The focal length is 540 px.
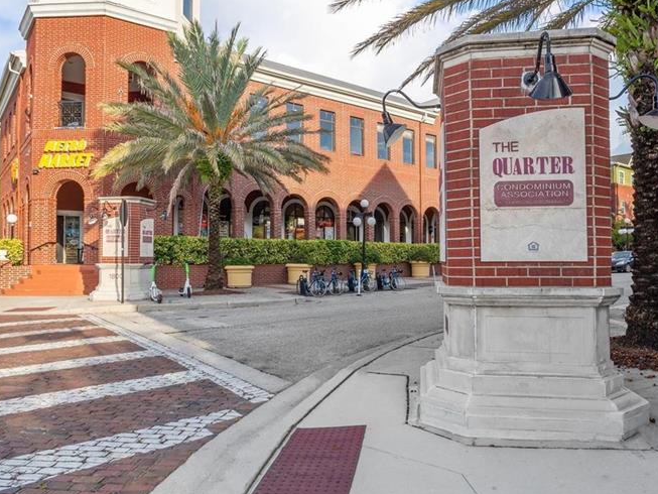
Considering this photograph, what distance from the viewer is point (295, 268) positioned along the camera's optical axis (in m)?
26.2

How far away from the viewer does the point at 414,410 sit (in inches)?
197

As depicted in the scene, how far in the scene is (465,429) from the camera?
14.0 ft

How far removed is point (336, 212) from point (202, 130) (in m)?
13.9

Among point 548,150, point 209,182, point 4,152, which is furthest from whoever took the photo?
point 4,152

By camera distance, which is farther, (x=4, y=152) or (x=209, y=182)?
(x=4, y=152)

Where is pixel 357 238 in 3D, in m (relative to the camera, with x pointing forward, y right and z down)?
(34.83, 1.84, -0.55)

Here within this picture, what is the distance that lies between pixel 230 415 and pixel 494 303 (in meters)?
2.78

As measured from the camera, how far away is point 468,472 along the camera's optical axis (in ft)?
11.9

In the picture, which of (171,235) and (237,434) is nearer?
(237,434)

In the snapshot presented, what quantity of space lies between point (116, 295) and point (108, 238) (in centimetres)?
193

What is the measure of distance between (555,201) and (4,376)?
7028 mm

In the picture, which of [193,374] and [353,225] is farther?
[353,225]

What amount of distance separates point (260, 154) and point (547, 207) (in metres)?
16.7

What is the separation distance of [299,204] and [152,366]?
25466mm

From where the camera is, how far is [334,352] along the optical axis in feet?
29.0

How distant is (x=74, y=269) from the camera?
21.5 m

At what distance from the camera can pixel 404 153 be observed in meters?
36.5

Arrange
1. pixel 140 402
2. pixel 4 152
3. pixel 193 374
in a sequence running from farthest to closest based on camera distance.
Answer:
pixel 4 152 → pixel 193 374 → pixel 140 402

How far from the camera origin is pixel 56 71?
75.3 ft

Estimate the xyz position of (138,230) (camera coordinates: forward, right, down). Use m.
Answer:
(18.32, -6.31, -0.55)

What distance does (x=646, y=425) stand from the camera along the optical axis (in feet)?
14.4

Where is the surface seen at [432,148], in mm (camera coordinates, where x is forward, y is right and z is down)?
(38487, 7421, -6995)
